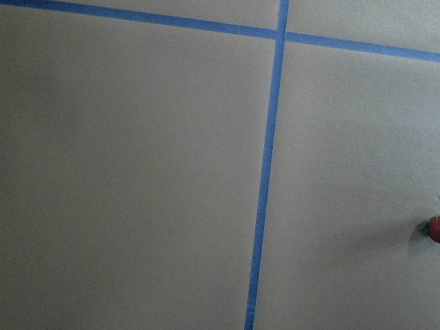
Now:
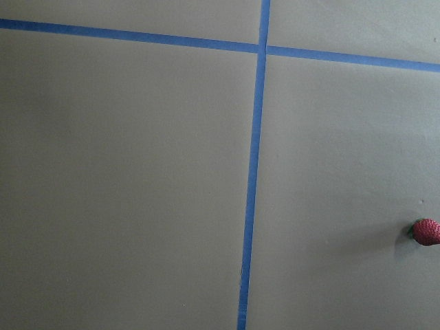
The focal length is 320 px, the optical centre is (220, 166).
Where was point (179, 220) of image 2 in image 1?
[189, 210]
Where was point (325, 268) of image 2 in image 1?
[337, 263]
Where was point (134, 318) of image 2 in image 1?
[141, 309]
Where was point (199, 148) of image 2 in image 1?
[212, 137]
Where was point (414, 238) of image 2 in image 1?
[429, 236]
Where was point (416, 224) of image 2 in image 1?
[432, 221]
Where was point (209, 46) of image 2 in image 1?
[225, 30]
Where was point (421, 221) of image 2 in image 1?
[437, 218]
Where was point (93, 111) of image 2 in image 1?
[104, 94]
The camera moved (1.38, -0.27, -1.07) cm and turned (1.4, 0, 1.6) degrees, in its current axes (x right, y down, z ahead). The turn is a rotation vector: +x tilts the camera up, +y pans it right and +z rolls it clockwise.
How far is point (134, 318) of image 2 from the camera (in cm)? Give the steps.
Same point in image 1: (141, 309)
Lens distortion: small
With the camera's turn undone = (141, 309) rotated by (-1.4, 0, -1.6) degrees = (144, 321)
Disparity in x = 144 - 134 = 10 px
Pixels from centre = 144 - 220 = -76 px
Depth = (focal length * move right - pixels from centre * move ahead) / disparity = (320 * 1.38 - (-76) * (-1.07)) / 10 = (441.6 - 81.32) / 10 = 360.28 / 10 = 36.0 cm
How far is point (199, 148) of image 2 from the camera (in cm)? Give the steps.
Same point in image 1: (212, 137)
Lens distortion: small
With the camera's turn undone = (212, 137) rotated by (-1.4, 0, -1.6) degrees = (211, 145)
Disparity in x = 211 - 199 = 12 px
Pixels from centre = 211 - 220 = -9 px
Depth = (focal length * move right - pixels from centre * move ahead) / disparity = (320 * 1.38 - (-9) * (-1.07)) / 12 = (441.6 - 9.63) / 12 = 431.97 / 12 = 36.0 cm
